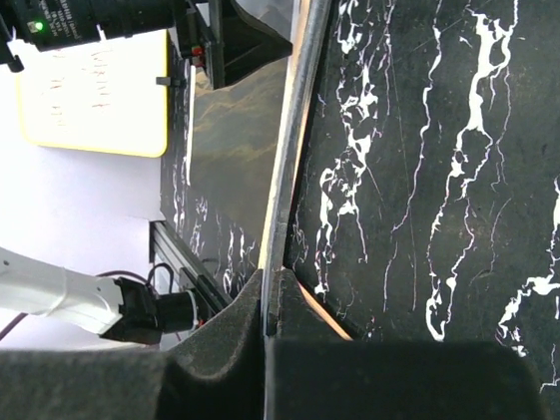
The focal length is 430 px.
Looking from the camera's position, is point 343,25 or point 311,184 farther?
point 311,184

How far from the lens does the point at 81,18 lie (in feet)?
1.058

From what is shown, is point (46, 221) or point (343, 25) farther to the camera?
point (46, 221)

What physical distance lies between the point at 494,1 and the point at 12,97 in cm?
79.8

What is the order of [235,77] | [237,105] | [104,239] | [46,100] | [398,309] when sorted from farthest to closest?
[104,239], [46,100], [237,105], [235,77], [398,309]

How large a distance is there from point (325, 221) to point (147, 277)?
27.84 inches

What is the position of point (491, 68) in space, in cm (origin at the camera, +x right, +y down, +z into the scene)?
(11.5, -7.7, 23.3)

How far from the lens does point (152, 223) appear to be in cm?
95.6

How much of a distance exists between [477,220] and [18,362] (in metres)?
0.249

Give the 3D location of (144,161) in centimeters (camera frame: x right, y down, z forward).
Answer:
(-28.0, -10.1, 90.9)

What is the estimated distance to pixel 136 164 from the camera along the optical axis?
2.958 feet

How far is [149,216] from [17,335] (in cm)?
34.1

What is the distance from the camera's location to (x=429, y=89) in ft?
0.887

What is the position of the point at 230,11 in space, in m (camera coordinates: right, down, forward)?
(-0.037, -0.148, 0.328)

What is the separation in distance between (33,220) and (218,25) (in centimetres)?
69.4

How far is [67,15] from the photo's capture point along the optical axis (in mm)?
318

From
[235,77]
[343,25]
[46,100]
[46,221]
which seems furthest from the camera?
[46,221]

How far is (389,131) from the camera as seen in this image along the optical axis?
0.995ft

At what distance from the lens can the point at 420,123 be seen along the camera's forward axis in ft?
0.915

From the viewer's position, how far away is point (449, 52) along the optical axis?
257mm

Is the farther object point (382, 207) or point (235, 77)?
point (235, 77)

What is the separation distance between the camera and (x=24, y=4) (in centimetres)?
30.4
